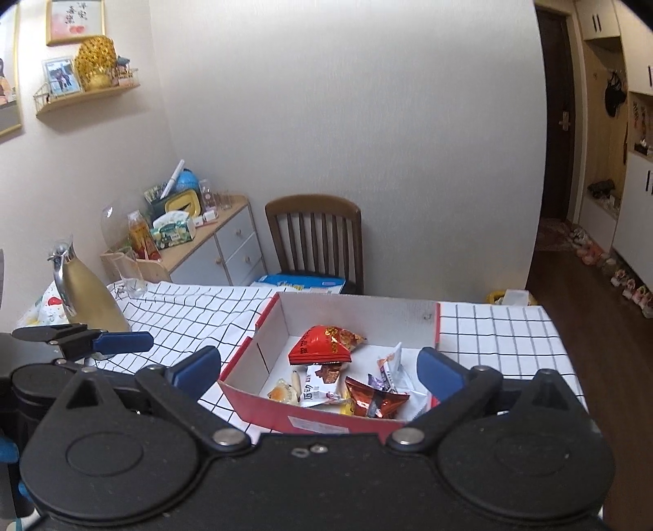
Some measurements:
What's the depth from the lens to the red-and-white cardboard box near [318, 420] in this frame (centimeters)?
32.8 cm

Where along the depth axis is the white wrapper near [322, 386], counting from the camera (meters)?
0.424 m

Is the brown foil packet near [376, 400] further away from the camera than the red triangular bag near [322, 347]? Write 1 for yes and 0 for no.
0

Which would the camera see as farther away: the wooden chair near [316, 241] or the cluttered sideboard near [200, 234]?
the wooden chair

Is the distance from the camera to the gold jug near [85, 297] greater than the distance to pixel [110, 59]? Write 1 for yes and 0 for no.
0

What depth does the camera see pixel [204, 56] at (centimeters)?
94.6 cm

